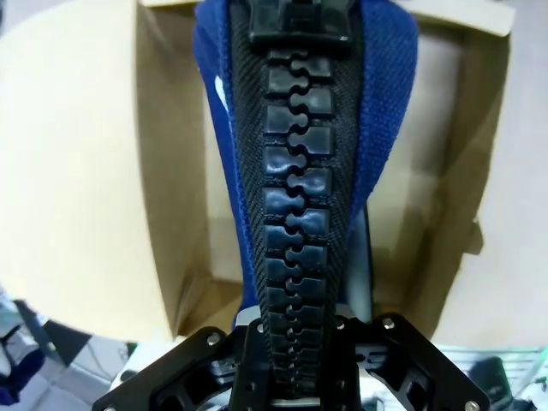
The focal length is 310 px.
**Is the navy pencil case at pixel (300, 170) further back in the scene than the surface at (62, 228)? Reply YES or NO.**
NO

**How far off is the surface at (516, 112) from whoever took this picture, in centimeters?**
The depth is 17.4 centimeters.

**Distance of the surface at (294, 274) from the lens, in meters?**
It's roughly 0.068 meters from the lens.

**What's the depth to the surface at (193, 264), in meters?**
0.243 meters or so.

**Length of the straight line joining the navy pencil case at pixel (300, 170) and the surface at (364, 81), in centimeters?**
Just about 2.4 centimeters.

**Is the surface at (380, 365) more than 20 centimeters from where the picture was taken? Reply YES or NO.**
NO

